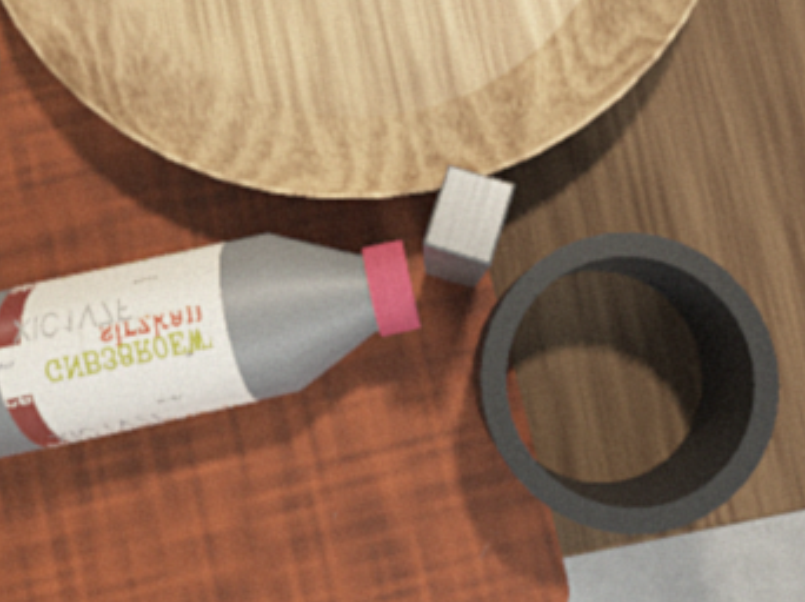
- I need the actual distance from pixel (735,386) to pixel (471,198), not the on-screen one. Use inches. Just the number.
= 4.5
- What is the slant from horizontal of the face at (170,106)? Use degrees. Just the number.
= 33
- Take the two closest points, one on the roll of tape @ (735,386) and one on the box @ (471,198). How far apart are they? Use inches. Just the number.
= 0.4
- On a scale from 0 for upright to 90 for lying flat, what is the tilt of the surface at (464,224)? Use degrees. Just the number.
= 90
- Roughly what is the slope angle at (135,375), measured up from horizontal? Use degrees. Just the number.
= 25
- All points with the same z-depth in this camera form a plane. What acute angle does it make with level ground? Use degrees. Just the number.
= 4
